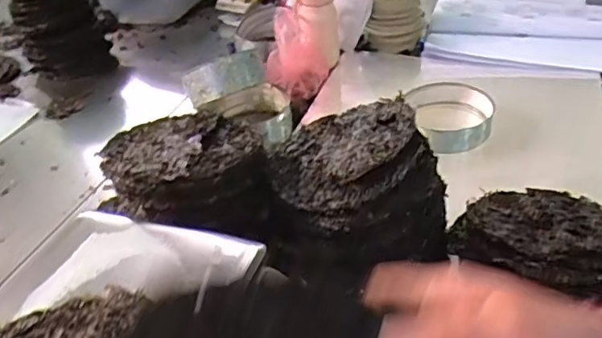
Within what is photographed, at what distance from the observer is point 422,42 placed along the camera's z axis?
141.8 centimetres

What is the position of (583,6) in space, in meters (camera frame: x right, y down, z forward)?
(0.787, -0.453, 1.524)

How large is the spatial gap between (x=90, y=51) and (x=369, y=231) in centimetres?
111.5

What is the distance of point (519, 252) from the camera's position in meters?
0.637

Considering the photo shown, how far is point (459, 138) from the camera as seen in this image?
1.077m

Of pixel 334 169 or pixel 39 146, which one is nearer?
pixel 334 169

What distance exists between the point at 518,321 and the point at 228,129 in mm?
546

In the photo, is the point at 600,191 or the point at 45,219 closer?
the point at 45,219

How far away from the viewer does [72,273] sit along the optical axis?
529 millimetres

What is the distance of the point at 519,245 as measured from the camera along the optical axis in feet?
2.112

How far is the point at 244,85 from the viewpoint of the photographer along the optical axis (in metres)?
1.172

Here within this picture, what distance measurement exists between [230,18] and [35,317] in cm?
130.7

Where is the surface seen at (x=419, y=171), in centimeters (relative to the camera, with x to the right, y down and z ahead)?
(14.0, 0.2, 64.7)

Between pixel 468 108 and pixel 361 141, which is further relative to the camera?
pixel 468 108

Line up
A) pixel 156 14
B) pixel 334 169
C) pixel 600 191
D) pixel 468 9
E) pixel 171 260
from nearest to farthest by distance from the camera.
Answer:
pixel 171 260
pixel 334 169
pixel 600 191
pixel 468 9
pixel 156 14

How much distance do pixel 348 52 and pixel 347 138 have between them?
76.1 cm

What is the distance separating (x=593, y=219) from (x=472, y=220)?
5.85 inches

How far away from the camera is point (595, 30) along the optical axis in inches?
57.81

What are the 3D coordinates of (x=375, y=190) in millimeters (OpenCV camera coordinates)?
(84, 24, 621)

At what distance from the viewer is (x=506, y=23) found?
1.478m

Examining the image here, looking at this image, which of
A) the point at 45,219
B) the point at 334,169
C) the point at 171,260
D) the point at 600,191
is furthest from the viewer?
the point at 600,191

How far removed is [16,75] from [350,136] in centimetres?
120.6

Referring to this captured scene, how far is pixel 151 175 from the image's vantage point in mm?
602
